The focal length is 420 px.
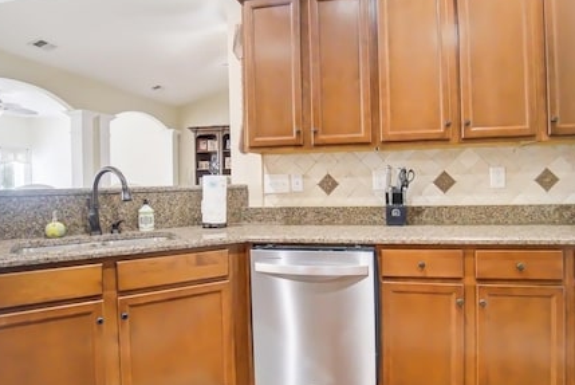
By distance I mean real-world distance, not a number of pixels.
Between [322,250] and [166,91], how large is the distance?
233 inches

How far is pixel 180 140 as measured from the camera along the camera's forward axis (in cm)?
816

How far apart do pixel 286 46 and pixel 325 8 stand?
0.30 metres

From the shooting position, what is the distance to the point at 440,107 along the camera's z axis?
2.16m

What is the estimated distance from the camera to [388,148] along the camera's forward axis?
2.31m

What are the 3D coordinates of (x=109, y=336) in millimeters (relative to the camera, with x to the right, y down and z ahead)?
(-764, 615, 1851)

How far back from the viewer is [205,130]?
7.90 m

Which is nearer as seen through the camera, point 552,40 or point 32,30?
point 552,40

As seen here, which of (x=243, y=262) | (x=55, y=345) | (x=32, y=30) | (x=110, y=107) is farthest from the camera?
(x=110, y=107)

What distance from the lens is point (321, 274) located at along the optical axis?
1987 millimetres

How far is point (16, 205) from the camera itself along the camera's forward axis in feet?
7.19

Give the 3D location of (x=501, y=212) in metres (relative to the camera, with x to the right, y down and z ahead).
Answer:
(1.22, 0.11, 2.34)

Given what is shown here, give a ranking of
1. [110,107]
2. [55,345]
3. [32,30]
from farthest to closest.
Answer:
1. [110,107]
2. [32,30]
3. [55,345]

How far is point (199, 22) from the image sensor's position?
4.61 meters

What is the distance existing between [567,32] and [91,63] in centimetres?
518

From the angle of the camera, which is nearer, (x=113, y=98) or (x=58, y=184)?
(x=113, y=98)

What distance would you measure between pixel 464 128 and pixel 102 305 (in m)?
1.92

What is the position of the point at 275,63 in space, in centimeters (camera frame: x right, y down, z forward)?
(-7, -74, 238)

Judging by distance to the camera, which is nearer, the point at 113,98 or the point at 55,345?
the point at 55,345

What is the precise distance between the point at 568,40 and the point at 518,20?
263 millimetres

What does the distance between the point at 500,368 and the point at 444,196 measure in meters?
0.96

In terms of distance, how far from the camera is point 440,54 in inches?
84.8

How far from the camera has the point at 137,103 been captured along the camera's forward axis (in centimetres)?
683
